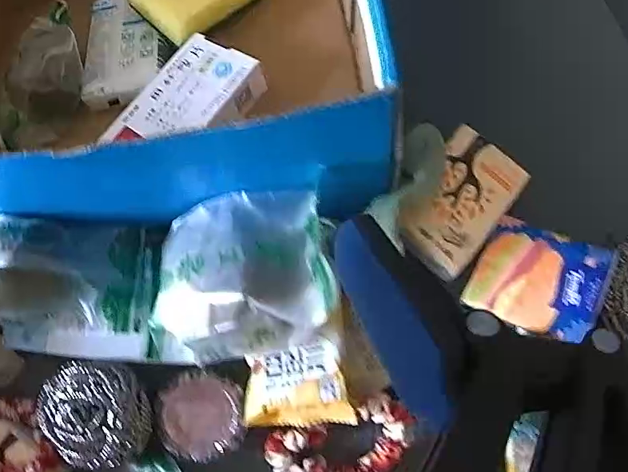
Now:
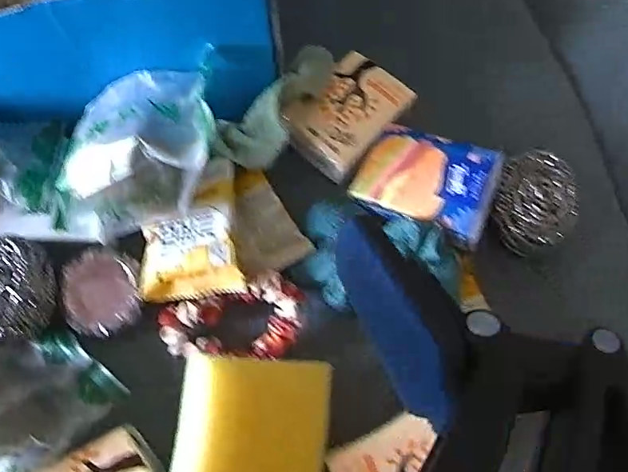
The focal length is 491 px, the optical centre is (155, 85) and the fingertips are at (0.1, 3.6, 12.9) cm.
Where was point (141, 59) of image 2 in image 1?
[238, 180]
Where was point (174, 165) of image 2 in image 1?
[284, 319]
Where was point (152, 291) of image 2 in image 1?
[256, 419]
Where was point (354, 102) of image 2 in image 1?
[467, 193]
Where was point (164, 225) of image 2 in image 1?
[269, 355]
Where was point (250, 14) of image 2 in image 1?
[373, 139]
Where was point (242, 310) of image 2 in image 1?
[348, 429]
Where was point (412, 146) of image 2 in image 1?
[528, 247]
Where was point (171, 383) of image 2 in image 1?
out of view
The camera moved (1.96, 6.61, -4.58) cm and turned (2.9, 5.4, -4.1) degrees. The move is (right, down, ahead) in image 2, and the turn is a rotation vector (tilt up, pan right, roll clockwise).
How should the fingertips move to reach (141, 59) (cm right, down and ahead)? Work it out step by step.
Same point in image 1: (238, 180)
Lens distortion: small
With the camera's turn undone = (238, 180) rotated by (-2.9, -5.4, 4.1) degrees = (184, 209)
Shift in y = 209 − 59 = 150 px
Pixels from centre = 209 − 85 = 124 px
Depth = (focal length × move down − pixels from centre × move ahead) / shift = (491 × 6.61 − 124 × (-4.58)) / 150 = (3245.51 − (-567.92)) / 150 = 3813.43 / 150 = 25.4 cm
Right of the camera = (x − centre x) × depth / focal length = (141 − 155) × 25.4 / 491 = -0.7 cm
Down from the camera = (y − centre y) × depth / focal length = (59 − 85) × 25.4 / 491 = -1.3 cm
From the fingertips = (right, down, depth) − fingertips = (-0.7, -1.3, 25.4) − (0.1, 3.6, 12.9) = (-0.8, -4.9, 12.5) cm
Between the fingers? no
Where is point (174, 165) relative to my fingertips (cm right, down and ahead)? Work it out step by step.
Same point in image 1: (284, 319)
Lens distortion: too large to triangulate
Depth by eye ≈ 21.4 cm
Right of the camera = (x − centre x) × depth / focal length = (174 − 155) × 21.4 / 491 = 0.8 cm
Down from the camera = (y − centre y) × depth / focal length = (165 − 85) × 21.4 / 491 = 3.5 cm
From the fingertips = (right, down, depth) − fingertips = (0.8, 3.5, 21.4) − (0.1, 3.6, 12.9) = (0.7, -0.1, 8.5) cm
Between the fingers? no
